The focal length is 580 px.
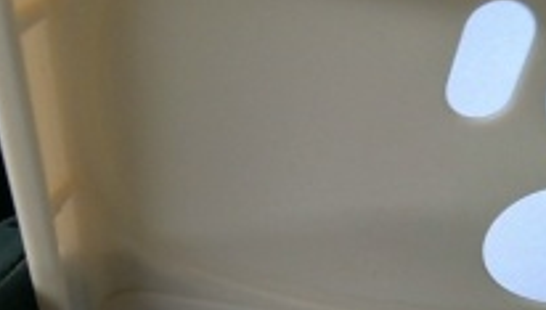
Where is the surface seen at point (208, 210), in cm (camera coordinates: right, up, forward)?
(-0.9, -0.8, 8.0)

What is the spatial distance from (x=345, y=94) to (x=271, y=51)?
0.034ft

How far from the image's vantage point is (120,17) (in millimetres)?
71

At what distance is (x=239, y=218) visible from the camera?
0.263ft

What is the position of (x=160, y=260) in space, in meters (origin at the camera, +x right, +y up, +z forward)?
(-0.016, -0.016, 0.084)

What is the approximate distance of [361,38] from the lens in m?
0.067

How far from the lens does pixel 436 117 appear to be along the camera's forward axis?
69mm

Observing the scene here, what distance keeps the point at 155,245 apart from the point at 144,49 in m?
0.028

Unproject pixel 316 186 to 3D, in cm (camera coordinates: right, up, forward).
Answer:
(0.6, -0.4, 7.6)

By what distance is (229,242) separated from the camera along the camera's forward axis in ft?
0.269

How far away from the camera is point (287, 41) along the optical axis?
0.069 m

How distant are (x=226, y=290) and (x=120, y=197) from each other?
2.1cm

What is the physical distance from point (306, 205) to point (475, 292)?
2.7cm

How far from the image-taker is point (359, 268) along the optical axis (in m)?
0.080

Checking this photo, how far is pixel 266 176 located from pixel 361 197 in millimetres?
13

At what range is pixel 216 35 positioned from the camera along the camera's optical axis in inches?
2.78

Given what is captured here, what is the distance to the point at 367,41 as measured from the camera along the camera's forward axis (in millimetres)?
67

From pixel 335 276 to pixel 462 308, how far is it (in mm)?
19
